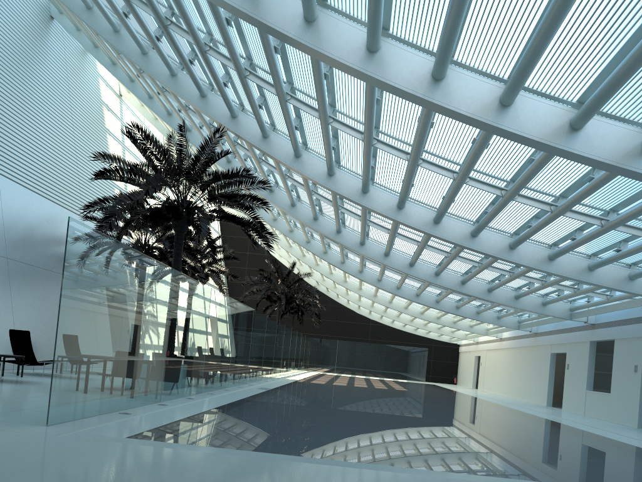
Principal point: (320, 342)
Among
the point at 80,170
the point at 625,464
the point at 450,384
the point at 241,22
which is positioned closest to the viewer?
the point at 625,464

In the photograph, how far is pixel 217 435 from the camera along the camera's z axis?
7.66 metres

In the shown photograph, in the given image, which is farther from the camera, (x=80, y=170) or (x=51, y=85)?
(x=80, y=170)

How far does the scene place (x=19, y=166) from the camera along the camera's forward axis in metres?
17.3

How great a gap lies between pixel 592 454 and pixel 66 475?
8294mm

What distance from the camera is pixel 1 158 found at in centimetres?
1635

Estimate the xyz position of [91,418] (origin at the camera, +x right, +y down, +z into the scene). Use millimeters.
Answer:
(-3267, 1081, 7772)

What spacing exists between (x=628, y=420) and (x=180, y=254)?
44.7ft

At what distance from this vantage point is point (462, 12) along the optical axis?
19.2ft

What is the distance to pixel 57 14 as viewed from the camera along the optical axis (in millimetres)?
20556

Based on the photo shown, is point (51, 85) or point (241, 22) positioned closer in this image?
point (241, 22)

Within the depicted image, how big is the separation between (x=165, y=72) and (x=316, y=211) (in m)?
6.53

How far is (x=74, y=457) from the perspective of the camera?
525 cm

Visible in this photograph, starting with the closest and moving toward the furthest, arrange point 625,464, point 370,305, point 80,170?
point 625,464
point 80,170
point 370,305

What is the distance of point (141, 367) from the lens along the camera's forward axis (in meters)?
9.64

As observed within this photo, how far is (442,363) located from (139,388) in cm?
3648

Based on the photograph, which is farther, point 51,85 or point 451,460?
point 51,85

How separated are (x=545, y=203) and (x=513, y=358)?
19433 mm

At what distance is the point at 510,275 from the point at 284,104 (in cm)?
880

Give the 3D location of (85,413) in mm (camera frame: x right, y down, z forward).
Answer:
(-3345, 1000, 7767)

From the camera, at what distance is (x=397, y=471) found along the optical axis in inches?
244

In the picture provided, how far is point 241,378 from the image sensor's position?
18160 millimetres

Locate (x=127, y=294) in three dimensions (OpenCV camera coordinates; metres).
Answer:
(-3.11, -0.77, 8.80)
